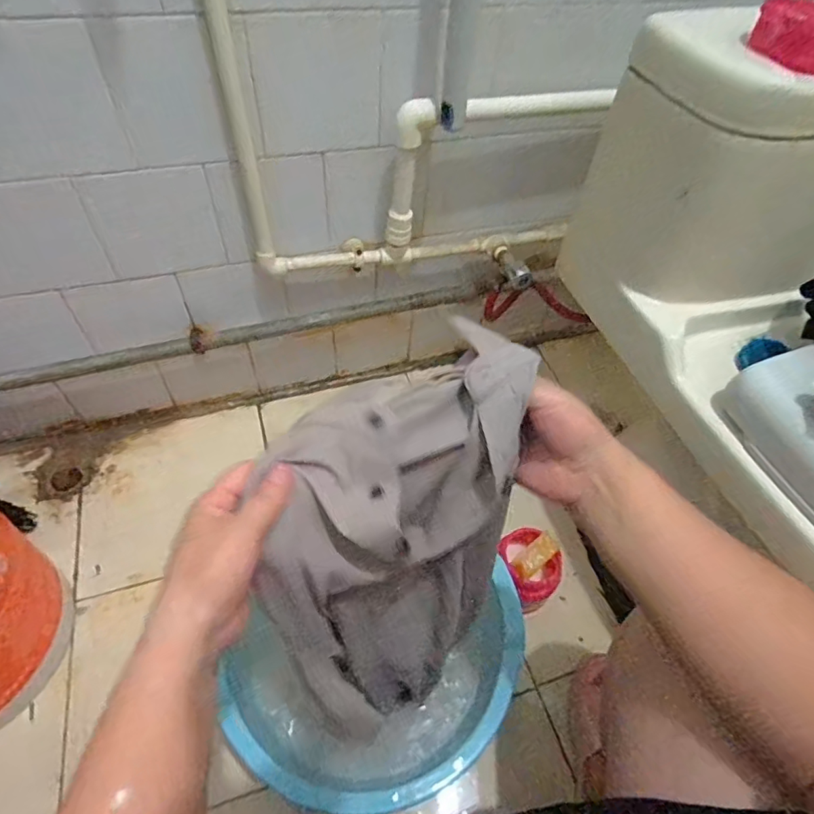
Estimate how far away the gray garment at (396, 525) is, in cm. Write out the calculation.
Opposite edges: (455, 315), (356, 739)
Actual size ≈ 34.5 cm
Apparent size = √((455 - 356)² + (739 - 315)²) = 435 px
Focal length ≈ 510 px
Depth = focal length × actual size / apparent size = 510 × 34.5 / 435 = 40.4 cm
